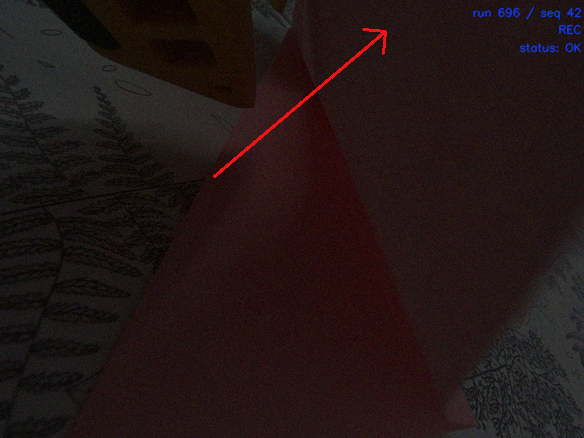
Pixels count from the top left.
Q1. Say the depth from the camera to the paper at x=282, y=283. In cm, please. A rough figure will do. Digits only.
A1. 8

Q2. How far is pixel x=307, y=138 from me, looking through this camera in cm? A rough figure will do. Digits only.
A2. 12

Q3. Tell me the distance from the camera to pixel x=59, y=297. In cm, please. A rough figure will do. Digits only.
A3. 6

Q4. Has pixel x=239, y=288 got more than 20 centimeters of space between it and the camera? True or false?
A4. False

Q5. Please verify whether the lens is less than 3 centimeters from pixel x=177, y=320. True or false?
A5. False

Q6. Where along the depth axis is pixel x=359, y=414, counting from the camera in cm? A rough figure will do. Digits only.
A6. 7

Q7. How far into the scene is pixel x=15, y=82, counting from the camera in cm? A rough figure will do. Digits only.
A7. 8

